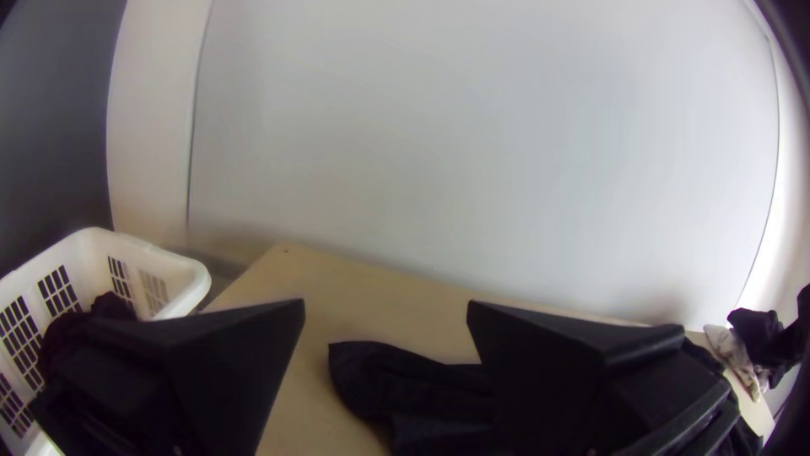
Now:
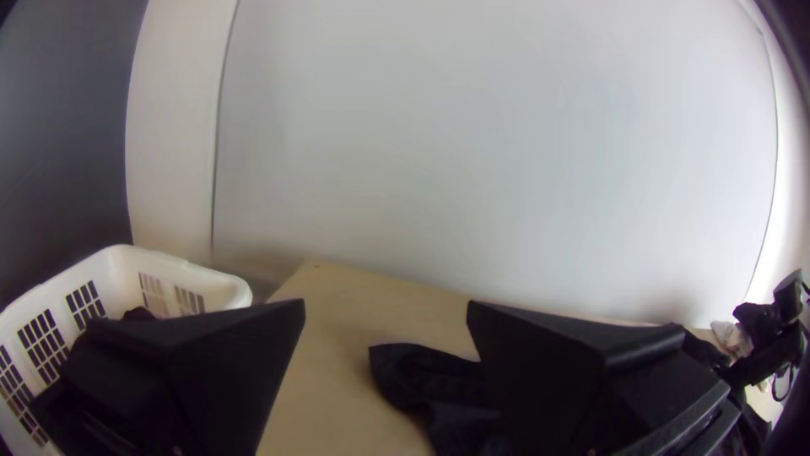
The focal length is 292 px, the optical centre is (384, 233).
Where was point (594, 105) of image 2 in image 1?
[593, 90]
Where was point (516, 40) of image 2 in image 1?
[511, 17]
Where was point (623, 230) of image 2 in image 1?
[618, 224]
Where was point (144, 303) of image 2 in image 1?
[114, 288]
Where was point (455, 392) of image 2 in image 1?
[424, 400]
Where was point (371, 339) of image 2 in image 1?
[334, 334]
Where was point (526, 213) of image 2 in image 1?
[515, 200]
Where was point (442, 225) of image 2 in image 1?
[424, 209]
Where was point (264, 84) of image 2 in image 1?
[242, 59]
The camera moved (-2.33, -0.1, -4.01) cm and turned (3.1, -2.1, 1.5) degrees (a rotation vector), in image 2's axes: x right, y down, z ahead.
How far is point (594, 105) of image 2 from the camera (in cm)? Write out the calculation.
Same point in image 1: (593, 90)
Lens distortion: too large to triangulate
Depth by eye ~ 42.7 cm
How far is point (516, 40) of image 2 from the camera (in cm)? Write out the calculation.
Same point in image 1: (511, 17)
Lens distortion: too large to triangulate
Depth by eye ~ 42.6 cm
